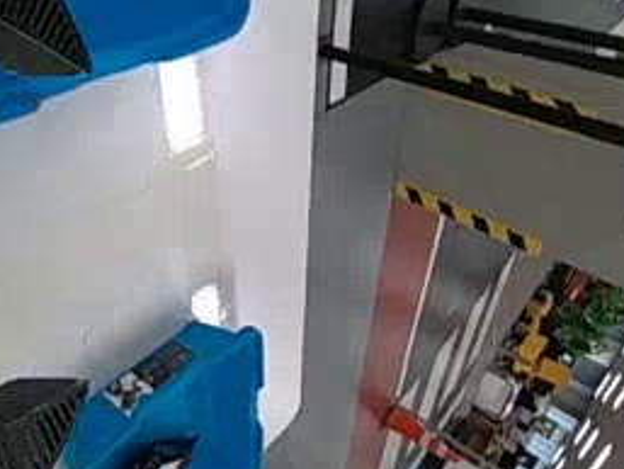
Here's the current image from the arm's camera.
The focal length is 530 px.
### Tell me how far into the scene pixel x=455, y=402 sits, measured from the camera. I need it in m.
8.361 metres

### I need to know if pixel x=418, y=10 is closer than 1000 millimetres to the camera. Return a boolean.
false

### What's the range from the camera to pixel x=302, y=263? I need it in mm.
737 millimetres

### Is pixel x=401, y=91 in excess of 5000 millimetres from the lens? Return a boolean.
false

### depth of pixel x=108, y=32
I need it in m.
0.306 metres

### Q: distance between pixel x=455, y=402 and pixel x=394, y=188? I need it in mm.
6405 millimetres

